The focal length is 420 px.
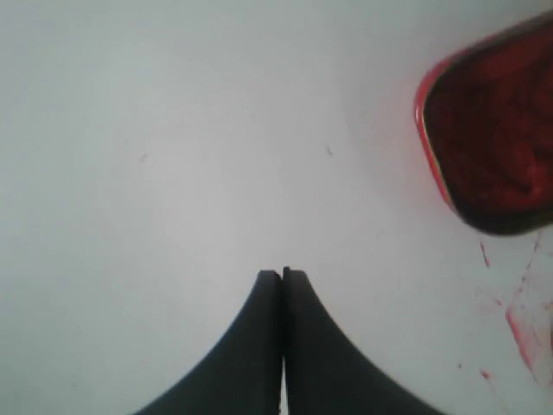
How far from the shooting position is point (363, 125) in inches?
7.75

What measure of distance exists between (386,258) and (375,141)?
2.41 inches

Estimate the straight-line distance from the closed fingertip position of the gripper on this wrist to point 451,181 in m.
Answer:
0.100

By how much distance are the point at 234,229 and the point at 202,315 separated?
5.5cm

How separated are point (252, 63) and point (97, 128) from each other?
0.271 ft

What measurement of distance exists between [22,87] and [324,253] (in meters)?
0.168

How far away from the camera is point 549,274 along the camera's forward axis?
21.1 cm

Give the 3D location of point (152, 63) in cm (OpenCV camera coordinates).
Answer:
(-5.7, -5.7, 19.7)

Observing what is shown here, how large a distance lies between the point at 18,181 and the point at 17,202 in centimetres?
1.2

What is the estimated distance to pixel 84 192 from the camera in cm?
21.9

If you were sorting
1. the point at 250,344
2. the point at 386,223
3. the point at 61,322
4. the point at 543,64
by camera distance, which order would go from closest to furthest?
1. the point at 250,344
2. the point at 543,64
3. the point at 386,223
4. the point at 61,322

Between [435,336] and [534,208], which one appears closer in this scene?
[534,208]

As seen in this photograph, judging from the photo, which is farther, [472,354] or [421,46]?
[472,354]

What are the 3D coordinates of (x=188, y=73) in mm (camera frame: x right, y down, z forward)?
(-40, -53, 197)

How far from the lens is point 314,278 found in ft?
0.731

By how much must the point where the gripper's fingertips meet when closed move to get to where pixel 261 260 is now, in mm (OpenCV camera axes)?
(-9, 6, 103)

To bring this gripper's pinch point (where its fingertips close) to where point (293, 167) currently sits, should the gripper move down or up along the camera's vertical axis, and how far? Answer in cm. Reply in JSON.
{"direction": "up", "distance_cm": 4.2}

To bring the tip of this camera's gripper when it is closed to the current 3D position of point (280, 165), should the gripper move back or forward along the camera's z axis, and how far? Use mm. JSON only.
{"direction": "forward", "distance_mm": 86}

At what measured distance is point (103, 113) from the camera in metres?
0.206

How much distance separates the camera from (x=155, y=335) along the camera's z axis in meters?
0.241

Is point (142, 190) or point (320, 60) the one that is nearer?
point (320, 60)

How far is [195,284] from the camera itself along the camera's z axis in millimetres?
229

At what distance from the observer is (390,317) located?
0.226 metres

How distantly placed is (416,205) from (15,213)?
20.6 centimetres

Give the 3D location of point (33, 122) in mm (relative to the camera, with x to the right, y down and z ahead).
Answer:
(-118, -32, 210)

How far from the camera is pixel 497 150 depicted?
0.183 meters

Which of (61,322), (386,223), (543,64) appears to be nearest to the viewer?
(543,64)
